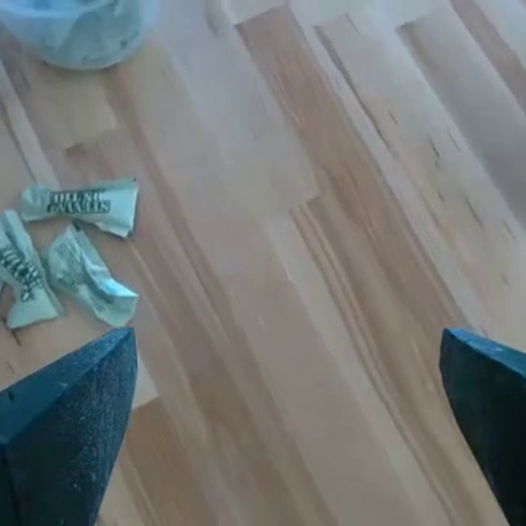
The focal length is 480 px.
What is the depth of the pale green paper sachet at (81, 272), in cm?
24.7
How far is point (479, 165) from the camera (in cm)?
28.0
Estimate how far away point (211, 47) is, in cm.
28.3
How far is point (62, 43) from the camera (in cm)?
24.3
